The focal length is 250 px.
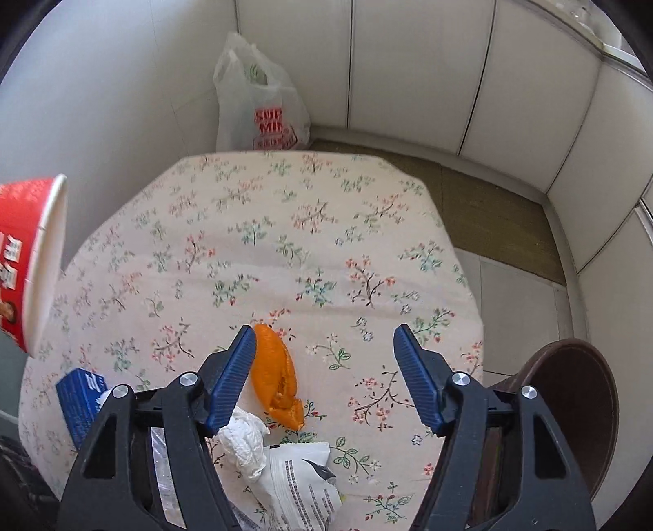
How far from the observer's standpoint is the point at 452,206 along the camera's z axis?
27.37 inches

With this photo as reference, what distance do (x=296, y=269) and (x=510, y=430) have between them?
0.764ft

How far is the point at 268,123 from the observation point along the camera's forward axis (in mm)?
653

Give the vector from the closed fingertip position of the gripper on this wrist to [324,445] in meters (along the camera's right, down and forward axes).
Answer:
(-0.003, 0.106, 0.035)

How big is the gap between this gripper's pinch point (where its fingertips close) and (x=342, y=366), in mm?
91

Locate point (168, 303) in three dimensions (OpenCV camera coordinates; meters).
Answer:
(-0.175, 0.040, 0.236)

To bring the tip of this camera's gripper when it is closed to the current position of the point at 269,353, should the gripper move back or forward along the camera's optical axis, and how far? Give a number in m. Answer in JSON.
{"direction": "forward", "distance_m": 0.042}

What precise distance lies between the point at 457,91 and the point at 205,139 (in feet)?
2.649

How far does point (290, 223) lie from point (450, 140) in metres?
0.719

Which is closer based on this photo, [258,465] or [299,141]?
[258,465]

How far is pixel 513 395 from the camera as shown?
2.51 inches

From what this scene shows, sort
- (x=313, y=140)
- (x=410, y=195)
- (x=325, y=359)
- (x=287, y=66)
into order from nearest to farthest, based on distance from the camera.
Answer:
(x=325, y=359)
(x=410, y=195)
(x=287, y=66)
(x=313, y=140)

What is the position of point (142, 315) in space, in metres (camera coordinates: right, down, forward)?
(-0.209, 0.055, 0.226)

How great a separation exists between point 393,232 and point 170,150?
0.660 m

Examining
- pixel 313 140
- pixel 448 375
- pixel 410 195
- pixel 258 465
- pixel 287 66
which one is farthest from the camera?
pixel 313 140

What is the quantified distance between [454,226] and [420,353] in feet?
2.183

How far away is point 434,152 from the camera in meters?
0.777

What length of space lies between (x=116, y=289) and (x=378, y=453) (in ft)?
1.149

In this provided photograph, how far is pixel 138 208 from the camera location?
33.5 cm

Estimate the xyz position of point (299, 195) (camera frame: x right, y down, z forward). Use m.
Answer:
(-0.036, -0.096, 0.327)

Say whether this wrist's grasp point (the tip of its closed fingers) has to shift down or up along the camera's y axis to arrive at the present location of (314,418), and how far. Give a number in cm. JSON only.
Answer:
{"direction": "down", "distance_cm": 8.7}

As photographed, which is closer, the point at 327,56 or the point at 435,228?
the point at 435,228

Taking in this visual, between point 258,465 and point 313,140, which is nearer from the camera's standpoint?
point 258,465

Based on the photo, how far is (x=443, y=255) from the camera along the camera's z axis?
270 millimetres

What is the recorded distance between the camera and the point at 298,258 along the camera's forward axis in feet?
0.879

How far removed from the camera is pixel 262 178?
35.2cm

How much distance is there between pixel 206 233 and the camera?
0.290 meters
